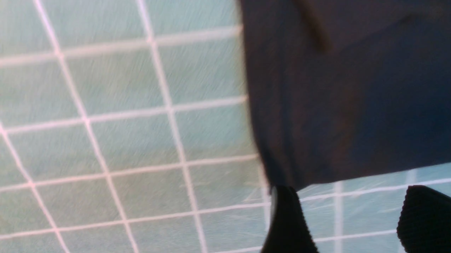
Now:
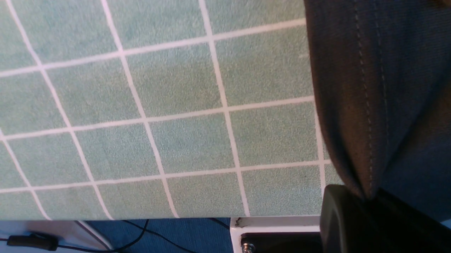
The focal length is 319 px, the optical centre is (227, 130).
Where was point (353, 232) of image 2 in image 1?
on the gripper
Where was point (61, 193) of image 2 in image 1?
out of view
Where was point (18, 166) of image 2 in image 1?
out of view
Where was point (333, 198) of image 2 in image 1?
on the gripper
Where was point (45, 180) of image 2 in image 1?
out of view
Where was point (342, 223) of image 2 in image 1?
on the gripper
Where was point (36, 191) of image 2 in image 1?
out of view
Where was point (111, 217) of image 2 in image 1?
out of view
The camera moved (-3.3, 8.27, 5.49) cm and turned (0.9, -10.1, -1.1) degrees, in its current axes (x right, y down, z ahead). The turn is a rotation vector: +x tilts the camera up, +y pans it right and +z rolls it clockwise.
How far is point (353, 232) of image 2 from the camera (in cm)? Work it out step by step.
Same point in image 1: it moves with the camera, so can't triangulate
Depth by eye: about 8.9 cm
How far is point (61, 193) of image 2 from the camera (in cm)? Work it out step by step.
Same point in image 1: out of view, so can't triangulate
Depth by eye: about 22.0 cm
